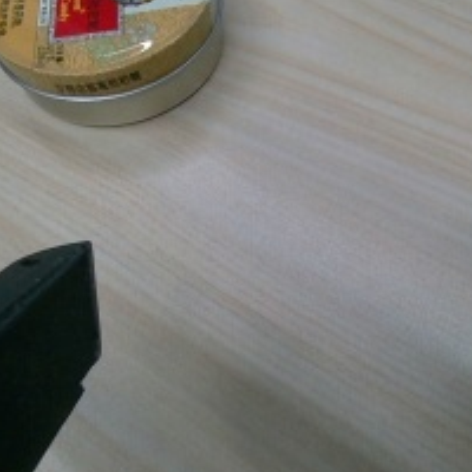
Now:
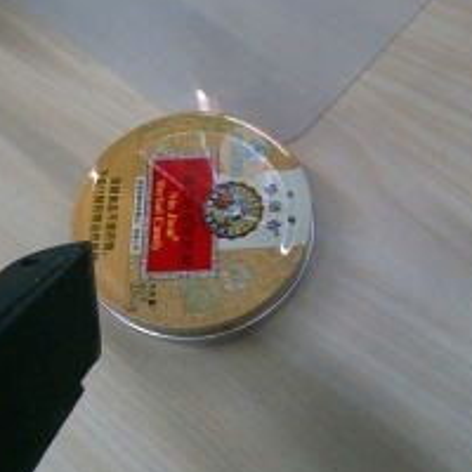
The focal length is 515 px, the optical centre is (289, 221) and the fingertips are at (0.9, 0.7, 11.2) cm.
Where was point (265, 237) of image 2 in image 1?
[169, 0]
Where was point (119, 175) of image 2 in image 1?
out of view
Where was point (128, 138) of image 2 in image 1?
out of view
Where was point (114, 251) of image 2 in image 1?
[22, 25]
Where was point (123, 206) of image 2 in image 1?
out of view
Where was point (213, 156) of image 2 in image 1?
out of view
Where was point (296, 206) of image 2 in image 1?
out of view
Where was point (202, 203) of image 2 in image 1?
out of view
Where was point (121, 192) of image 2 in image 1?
out of view
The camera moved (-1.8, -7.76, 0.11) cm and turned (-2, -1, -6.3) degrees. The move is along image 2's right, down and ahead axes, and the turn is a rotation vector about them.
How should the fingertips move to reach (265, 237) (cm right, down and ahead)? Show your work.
Same point in image 1: (169, 0)
Lens distortion: small
Without the rotation = (169, 0) rotated by (2, 1, 6.3) degrees = (203, -32)
Disparity in y = -32 − 237 = -269 px
Pixels from centre = -32 − 221 = -253 px
Depth = (focal length × move down − pixels from centre × move ahead) / disparity = (515 × (-7.76) − (-253) × 0.11) / (-269) = (-3996.4 − (-27.83)) / (-269) = -3968.57 / (-269) = 14.8 cm
Right of the camera = (x − centre x) × depth / focal length = (265 − 289) × 14.8 / 515 = -0.7 cm
Down from the camera = (y − centre y) × depth / focal length = (237 − 221) × 14.8 / 515 = 0.5 cm
Offset = (right, down, depth) − fingertips = (-0.7, 0.5, 14.8) − (0.9, 0.7, 11.2) = (-1.6, -0.2, 3.6) cm
Is that point where the fingertips would close? no
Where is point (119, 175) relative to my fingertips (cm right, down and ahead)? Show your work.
Same point in image 1: out of view, so can't triangulate
Estimated depth ≈ 15.4 cm
Right of the camera = (x − centre x) × depth / focal length = (119 − 289) × 15.4 / 515 = -5.1 cm
Down from the camera = (y − centre y) × depth / focal length = (175 − 221) × 15.4 / 515 = -1.4 cm
Offset = (right, down, depth) − fingertips = (-5.1, -1.4, 15.4) − (0.9, 0.7, 11.2) = (-6.0, -2.1, 4.2) cm
Is that point where the fingertips would close? no
